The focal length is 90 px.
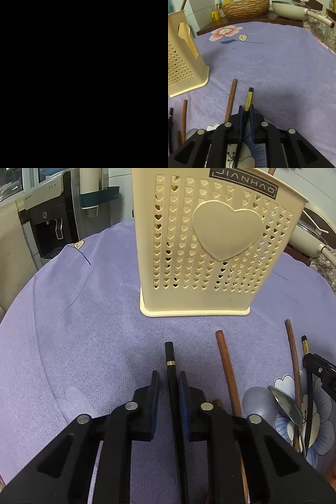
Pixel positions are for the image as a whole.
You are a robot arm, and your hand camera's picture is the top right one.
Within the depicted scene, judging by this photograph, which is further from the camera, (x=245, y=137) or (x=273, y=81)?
(x=273, y=81)

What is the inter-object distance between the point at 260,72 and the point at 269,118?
8.8 cm

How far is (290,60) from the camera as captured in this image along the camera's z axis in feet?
0.58

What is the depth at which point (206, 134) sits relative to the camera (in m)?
0.06

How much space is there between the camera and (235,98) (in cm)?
14.2

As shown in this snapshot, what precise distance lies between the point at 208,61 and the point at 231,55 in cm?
6.5

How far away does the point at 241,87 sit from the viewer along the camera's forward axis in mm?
154

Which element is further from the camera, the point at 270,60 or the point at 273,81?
the point at 270,60

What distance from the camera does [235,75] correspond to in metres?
0.17

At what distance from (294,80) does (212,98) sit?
0.499ft

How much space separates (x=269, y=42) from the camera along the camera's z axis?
23.0 centimetres

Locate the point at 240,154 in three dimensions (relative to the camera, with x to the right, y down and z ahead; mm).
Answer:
(-14, 94, 90)

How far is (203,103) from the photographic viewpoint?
142mm

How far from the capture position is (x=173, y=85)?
0.14m

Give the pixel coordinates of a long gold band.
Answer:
(249, 99)

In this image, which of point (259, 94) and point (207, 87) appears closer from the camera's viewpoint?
point (259, 94)

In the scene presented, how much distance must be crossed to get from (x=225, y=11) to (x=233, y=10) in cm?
8.2

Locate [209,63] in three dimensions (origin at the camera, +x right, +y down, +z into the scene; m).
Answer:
(-0.111, -0.054, 0.208)
